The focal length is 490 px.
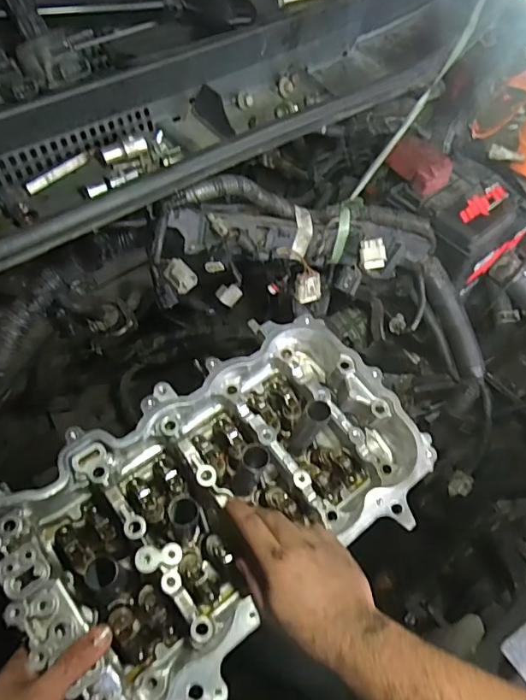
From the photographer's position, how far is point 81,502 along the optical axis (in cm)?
50.1

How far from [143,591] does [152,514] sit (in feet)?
0.239

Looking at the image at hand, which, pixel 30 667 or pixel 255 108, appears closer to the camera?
pixel 30 667

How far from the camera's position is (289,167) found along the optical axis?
0.696 metres

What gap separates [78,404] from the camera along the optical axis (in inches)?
39.27

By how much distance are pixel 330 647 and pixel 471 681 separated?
0.097 m

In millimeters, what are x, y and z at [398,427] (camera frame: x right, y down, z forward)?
(151, 87, 543)

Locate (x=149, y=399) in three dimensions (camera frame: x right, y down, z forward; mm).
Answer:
(-116, 51, 499)

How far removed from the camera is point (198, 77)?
0.460 m

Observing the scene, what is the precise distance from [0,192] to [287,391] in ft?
1.148

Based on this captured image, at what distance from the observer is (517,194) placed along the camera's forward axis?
58.6cm

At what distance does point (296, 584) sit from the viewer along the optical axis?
37.7 cm

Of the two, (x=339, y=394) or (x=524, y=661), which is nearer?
(x=524, y=661)

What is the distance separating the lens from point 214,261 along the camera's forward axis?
47.6 centimetres

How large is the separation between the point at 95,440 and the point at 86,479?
0.040 metres

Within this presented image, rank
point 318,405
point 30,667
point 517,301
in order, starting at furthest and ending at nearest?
point 517,301 > point 318,405 > point 30,667

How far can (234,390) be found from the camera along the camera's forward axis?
1.776 feet

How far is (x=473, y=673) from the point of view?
0.309 m

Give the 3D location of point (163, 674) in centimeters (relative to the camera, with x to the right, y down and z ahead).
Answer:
(-8.9, 29.2, 43.2)

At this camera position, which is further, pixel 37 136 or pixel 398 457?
pixel 398 457

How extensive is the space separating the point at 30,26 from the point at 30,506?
413 mm

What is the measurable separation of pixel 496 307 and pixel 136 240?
0.516m

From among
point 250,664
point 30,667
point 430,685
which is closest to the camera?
point 430,685
